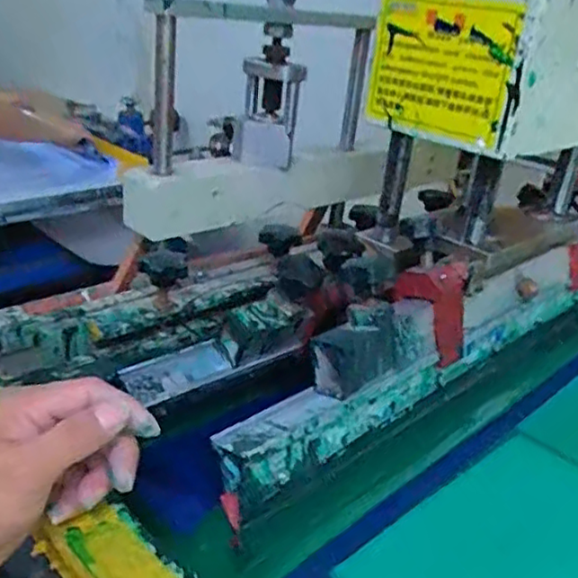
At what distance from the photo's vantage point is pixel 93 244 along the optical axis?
1.673 metres

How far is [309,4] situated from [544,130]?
1.058ft

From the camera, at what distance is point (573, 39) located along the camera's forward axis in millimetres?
458

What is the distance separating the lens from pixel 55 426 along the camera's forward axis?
1.099ft

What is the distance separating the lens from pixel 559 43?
444mm

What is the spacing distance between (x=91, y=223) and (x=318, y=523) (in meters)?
1.275

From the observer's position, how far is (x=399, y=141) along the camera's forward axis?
538 millimetres

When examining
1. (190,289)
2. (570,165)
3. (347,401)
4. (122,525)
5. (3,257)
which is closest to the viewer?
(122,525)

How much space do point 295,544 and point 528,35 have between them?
1.201ft

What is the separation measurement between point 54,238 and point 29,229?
0.250 ft

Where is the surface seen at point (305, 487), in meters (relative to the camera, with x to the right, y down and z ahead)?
(0.011, 0.130, 0.421)

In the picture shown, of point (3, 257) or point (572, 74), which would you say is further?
point (3, 257)

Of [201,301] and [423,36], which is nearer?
[423,36]

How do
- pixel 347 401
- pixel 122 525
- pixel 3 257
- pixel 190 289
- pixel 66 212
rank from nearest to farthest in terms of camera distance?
pixel 122 525 → pixel 347 401 → pixel 190 289 → pixel 66 212 → pixel 3 257

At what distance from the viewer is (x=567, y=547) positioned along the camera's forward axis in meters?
0.517

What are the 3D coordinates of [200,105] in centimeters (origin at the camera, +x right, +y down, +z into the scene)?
(-10.0, -20.6, 72.3)

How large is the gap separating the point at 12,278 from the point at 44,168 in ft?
1.192

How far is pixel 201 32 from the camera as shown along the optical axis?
62.3 cm

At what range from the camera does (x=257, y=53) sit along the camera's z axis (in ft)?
2.384

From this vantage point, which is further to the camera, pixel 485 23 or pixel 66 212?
pixel 66 212

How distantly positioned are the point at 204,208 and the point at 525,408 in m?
0.393

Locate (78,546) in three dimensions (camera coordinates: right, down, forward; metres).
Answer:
(-0.117, 0.144, 0.356)

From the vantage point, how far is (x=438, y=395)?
52.0 centimetres
